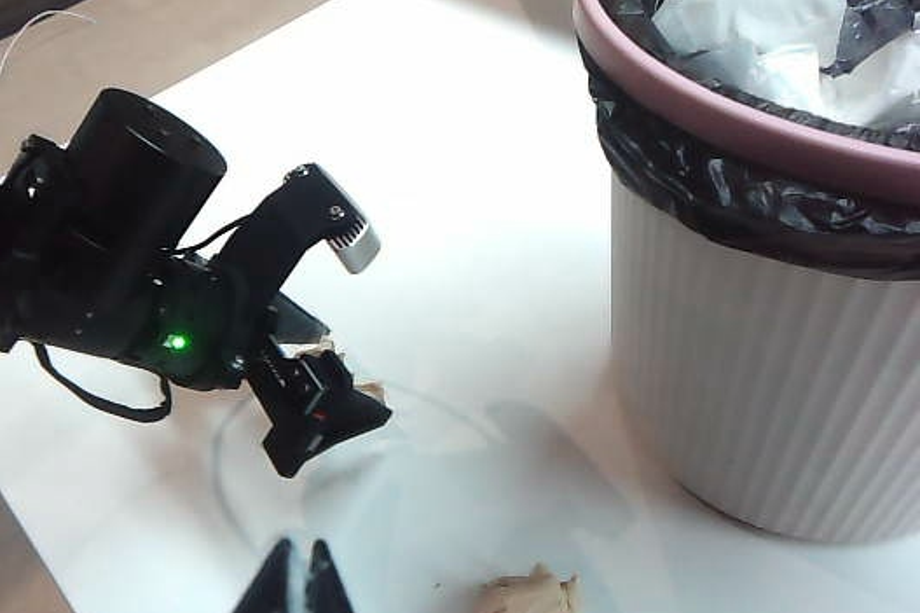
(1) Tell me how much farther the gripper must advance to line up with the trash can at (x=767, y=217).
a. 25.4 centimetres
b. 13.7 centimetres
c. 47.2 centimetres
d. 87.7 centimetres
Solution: b
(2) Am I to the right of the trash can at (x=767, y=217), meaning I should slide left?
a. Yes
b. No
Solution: b
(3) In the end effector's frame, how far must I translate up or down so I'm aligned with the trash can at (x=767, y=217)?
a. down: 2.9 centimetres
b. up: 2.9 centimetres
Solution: a
